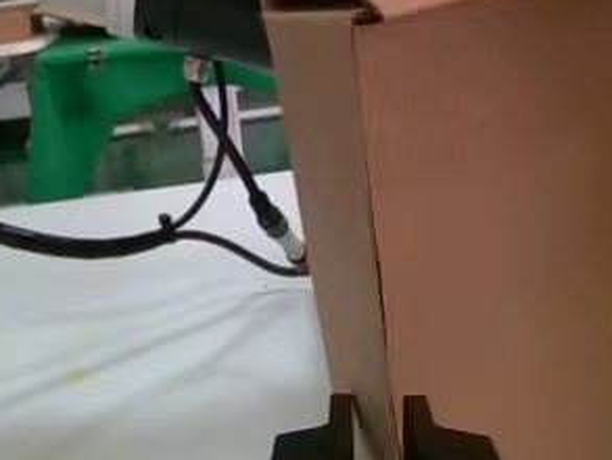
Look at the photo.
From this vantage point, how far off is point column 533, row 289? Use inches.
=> About 7.9 inches.
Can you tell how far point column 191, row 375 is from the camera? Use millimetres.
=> About 492 millimetres.
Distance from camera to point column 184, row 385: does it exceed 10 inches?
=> Yes.
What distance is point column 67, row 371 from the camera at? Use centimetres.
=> About 51.0 centimetres.
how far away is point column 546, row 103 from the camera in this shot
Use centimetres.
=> About 19.2 centimetres.
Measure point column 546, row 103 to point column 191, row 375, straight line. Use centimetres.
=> About 34.4 centimetres.
